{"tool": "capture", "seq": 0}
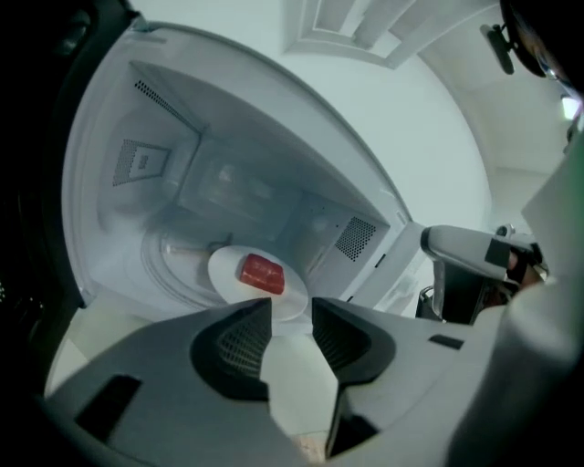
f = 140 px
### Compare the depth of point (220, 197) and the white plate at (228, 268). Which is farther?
point (220, 197)

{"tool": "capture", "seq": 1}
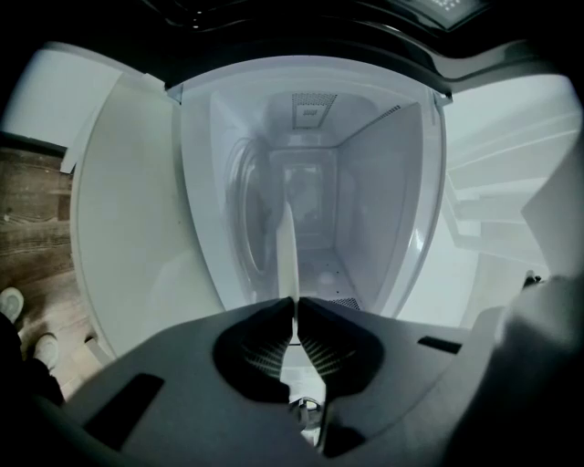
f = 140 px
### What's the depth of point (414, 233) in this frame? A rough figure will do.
roughly 112 millimetres

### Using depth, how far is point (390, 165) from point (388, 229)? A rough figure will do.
roughly 74 millimetres

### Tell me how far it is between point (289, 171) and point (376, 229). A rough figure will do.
roughly 224 millimetres

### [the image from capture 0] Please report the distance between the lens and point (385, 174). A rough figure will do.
roughly 113 millimetres

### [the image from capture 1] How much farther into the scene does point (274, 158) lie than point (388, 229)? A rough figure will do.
roughly 138 millimetres

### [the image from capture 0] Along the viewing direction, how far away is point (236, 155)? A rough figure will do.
roughly 252 millimetres

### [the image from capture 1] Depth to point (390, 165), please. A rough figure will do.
roughly 128 millimetres

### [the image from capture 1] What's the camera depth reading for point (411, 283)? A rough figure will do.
roughly 131 millimetres

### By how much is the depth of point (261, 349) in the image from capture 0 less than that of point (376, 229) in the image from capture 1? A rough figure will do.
80 millimetres

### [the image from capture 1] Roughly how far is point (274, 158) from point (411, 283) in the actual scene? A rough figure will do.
roughly 330 millimetres

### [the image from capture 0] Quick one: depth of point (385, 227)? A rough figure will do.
roughly 157 millimetres

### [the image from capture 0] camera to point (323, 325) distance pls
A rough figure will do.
roughly 94 millimetres

